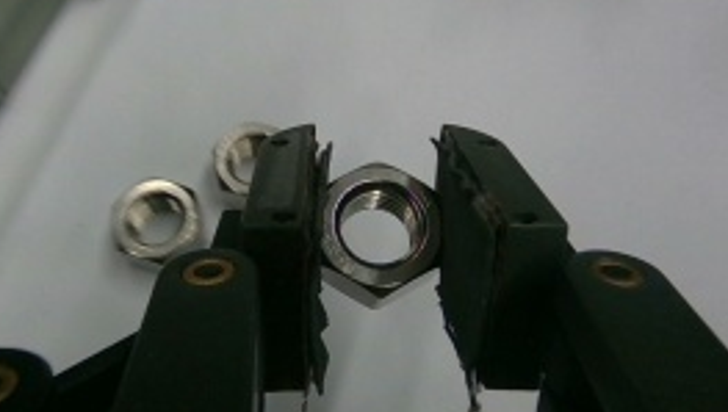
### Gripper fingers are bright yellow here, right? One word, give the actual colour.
Black

### what is distance of pixel (541, 67) to the camera
Use meters. Digits only.
0.18

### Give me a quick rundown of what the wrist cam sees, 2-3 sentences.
A metal hex nut sits between the two gripper jaws, whose pads have ragged edges. More nuts lie to the left on a plain pale surface, one of them partly hidden behind the left jaw.

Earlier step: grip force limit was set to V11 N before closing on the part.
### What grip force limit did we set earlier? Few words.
V11 N

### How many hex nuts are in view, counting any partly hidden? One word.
Three

